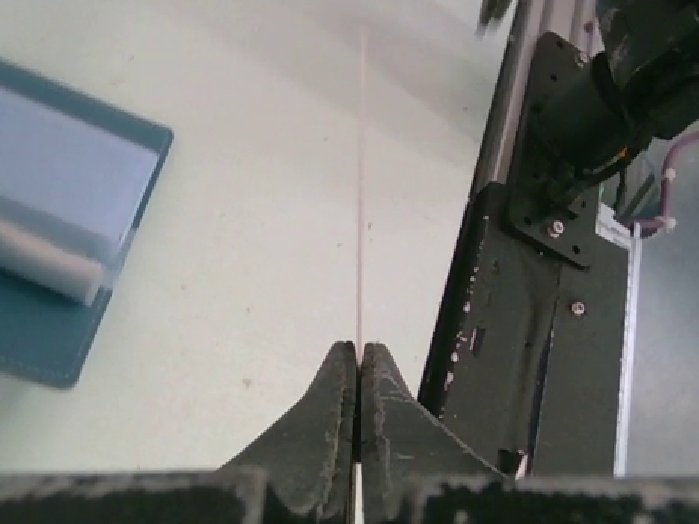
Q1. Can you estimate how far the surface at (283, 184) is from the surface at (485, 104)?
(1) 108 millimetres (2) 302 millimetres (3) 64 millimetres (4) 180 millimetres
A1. 4

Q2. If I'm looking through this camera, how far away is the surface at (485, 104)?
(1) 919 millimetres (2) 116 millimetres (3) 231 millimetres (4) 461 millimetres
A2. 4

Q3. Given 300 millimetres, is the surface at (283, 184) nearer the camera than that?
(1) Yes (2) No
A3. 2

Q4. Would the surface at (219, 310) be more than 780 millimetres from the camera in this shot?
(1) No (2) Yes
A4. 1

